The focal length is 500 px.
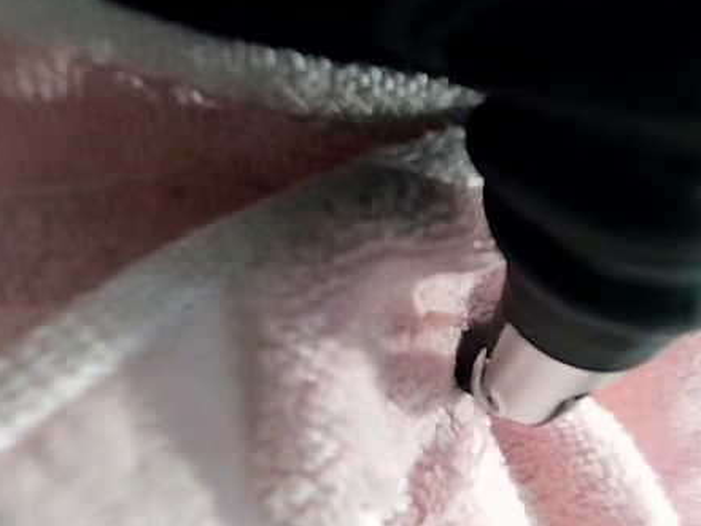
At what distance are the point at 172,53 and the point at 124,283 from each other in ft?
0.19

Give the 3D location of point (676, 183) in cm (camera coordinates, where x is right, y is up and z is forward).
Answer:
(4.6, 1.1, 6.9)

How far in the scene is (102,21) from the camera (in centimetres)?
9.6

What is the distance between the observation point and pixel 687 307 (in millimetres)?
85

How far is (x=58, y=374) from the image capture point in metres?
0.13

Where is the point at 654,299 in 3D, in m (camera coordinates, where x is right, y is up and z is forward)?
(0.054, -0.006, 0.085)

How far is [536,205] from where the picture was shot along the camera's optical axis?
0.286 feet

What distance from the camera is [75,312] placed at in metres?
0.14

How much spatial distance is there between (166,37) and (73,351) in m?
0.08

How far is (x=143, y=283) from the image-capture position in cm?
13.7

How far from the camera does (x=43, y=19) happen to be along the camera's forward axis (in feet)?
0.32

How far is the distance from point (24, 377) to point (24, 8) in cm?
8.5

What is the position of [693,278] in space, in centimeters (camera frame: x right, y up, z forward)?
(5.8, -0.3, 8.1)

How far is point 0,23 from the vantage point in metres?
0.10

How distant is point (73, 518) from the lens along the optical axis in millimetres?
128
